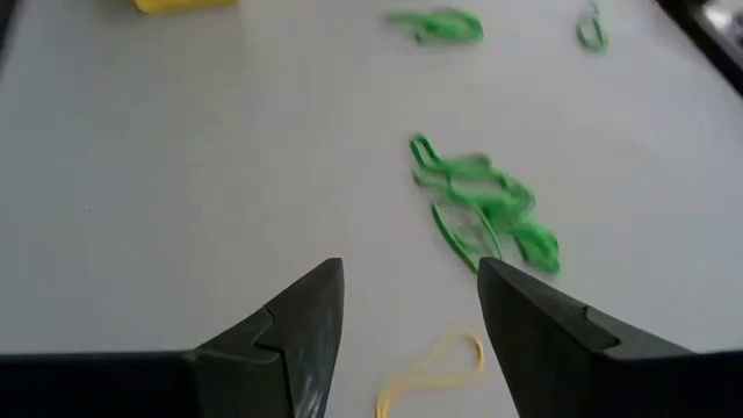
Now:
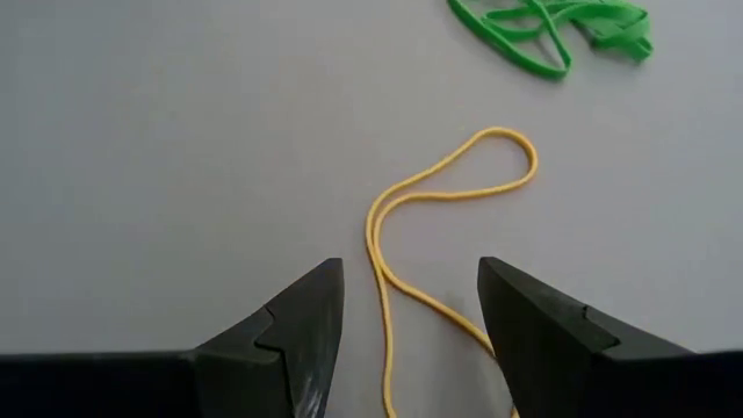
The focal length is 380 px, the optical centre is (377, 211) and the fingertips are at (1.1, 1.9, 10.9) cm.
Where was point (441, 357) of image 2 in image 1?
out of view
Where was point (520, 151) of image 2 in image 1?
[474, 349]
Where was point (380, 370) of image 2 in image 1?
out of view
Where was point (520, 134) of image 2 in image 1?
[474, 334]
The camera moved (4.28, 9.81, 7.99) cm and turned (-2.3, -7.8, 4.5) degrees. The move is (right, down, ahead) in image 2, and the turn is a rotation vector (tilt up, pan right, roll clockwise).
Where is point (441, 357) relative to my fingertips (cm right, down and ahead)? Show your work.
Same point in image 1: out of view, so can't triangulate
Estimated depth ≈ 12.0 cm
Right of the camera = (x − centre x) × depth / focal length = (441 − 377) × 12.0 / 380 = 2.0 cm
Down from the camera = (y − centre y) × depth / focal length = (357 − 211) × 12.0 / 380 = 4.6 cm
From the fingertips = (right, down, depth) − fingertips = (2.0, 4.6, 12.0) − (1.1, 1.9, 10.9) = (0.9, 2.7, 1.1) cm
Is that point where the fingertips would close? no
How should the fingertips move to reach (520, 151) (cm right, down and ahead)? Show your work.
Same point in image 1: (474, 349)
Lens distortion: small
Without the rotation = (474, 349) rotated by (2.3, 7.8, -4.5) degrees = (540, 328)
Parallax in y = 328 − 151 = 177 px
Pixels from centre = 328 − 211 = 117 px
Depth = (focal length × move down − pixels from centre × move ahead) / parallax = (380 × 9.81 − 117 × 7.99) / 177 = (3727.8 − 934.83) / 177 = 2792.97 / 177 = 15.8 cm
Right of the camera = (x − centre x) × depth / focal length = (520 − 377) × 15.8 / 380 = 5.9 cm
Down from the camera = (y − centre y) × depth / focal length = (151 − 211) × 15.8 / 380 = -2.5 cm
From the fingertips = (right, down, depth) − fingertips = (5.9, -2.5, 15.8) − (1.1, 1.9, 10.9) = (4.8, -4.4, 4.9) cm
Is that point where the fingertips would close? no
